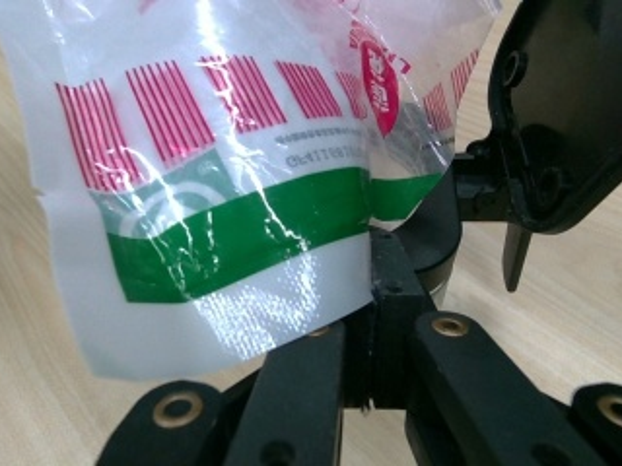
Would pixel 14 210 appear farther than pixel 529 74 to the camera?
Yes

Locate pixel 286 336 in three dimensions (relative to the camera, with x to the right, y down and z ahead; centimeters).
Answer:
(-0.4, 1.7, 7.0)

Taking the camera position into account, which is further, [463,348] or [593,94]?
[593,94]

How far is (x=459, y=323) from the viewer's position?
73mm

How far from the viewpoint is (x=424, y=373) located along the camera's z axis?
6.7cm

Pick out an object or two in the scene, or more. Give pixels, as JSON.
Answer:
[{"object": "bag", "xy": [228, 175]}]

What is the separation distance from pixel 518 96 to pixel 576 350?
11.2cm

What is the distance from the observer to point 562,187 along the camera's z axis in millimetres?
89

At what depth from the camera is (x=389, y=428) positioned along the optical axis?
0.533 ft

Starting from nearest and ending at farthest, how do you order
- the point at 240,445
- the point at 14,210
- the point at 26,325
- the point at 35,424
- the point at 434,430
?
the point at 240,445 < the point at 434,430 < the point at 35,424 < the point at 26,325 < the point at 14,210

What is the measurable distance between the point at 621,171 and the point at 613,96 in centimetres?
1.7

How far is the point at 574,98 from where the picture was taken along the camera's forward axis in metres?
0.09

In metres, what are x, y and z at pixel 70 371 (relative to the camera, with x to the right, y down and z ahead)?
(-0.109, 0.063, 0.193)

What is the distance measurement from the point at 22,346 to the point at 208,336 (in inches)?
7.38

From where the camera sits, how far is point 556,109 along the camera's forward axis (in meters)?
0.10

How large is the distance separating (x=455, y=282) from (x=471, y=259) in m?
0.02

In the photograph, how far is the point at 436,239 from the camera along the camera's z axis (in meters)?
0.11

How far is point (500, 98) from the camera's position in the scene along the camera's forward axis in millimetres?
129
